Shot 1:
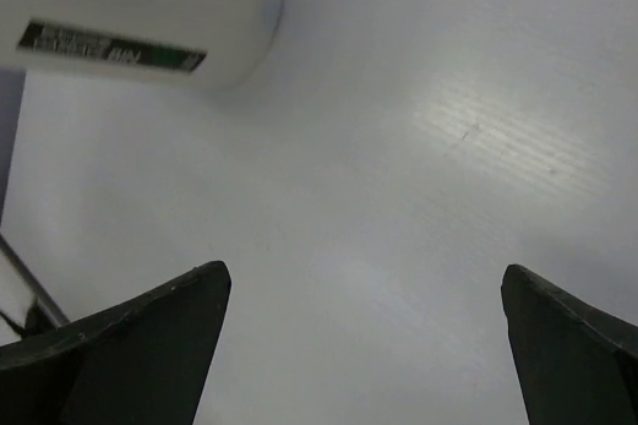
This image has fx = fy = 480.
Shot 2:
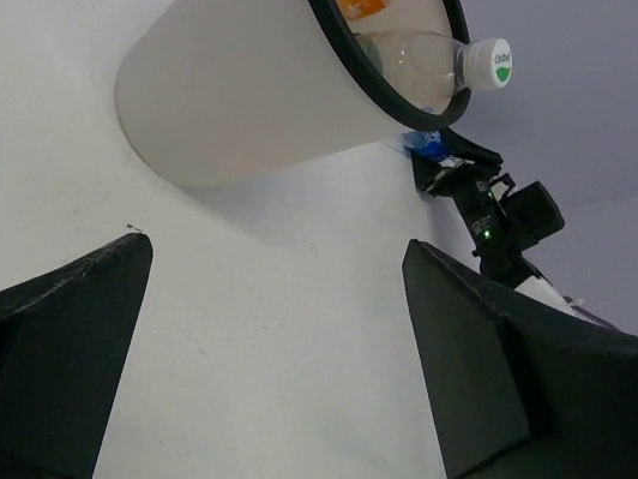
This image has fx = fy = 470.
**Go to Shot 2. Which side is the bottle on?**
right

